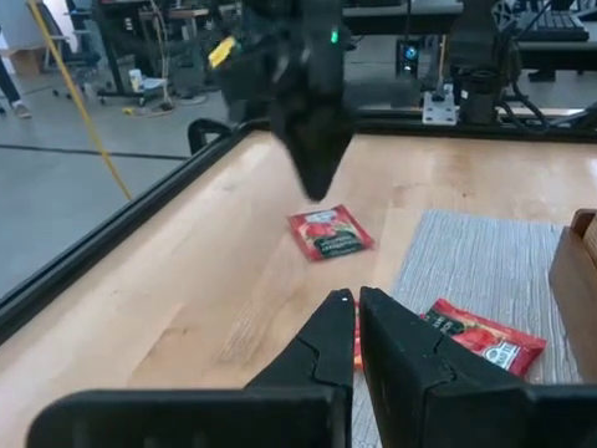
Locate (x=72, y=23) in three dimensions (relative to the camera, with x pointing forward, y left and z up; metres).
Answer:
(4.582, 2.521, 2.248)

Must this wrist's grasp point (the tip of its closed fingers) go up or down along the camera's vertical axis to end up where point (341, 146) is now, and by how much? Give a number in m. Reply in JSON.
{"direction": "up", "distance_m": 0.087}

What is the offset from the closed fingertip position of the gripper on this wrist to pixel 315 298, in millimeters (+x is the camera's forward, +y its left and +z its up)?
(211, 1, -39)

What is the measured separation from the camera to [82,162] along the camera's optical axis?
3132mm

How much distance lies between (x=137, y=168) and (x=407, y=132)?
2.677m

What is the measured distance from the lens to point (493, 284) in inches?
12.46

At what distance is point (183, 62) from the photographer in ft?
14.938

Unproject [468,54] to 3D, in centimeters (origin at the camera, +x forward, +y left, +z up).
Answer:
(56.2, -24.1, 24.1)

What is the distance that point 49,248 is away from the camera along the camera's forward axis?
2110 millimetres

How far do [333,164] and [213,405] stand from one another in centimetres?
32.6

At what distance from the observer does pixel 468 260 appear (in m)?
0.346

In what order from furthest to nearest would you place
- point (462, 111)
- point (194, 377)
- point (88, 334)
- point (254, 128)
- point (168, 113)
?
point (168, 113), point (254, 128), point (462, 111), point (88, 334), point (194, 377)

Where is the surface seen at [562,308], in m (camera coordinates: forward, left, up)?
(0.282, -0.192, -0.061)

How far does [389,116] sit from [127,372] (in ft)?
1.770

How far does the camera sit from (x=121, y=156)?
10.293 ft

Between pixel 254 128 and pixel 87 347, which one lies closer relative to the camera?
pixel 87 347

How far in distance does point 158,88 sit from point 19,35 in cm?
189.5

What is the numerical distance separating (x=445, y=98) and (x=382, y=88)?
443 millimetres

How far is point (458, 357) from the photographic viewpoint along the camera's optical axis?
65 millimetres

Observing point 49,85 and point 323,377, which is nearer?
point 323,377

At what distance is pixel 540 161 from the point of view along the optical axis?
509 millimetres

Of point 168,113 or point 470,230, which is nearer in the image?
point 470,230

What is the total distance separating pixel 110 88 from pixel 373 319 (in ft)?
17.531

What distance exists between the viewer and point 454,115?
62.2 cm

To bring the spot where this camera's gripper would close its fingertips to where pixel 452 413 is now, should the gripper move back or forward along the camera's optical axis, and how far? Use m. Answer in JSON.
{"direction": "back", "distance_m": 0.058}

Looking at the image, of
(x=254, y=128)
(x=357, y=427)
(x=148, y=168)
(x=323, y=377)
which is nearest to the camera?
(x=323, y=377)

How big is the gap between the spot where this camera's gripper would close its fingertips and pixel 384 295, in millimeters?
13
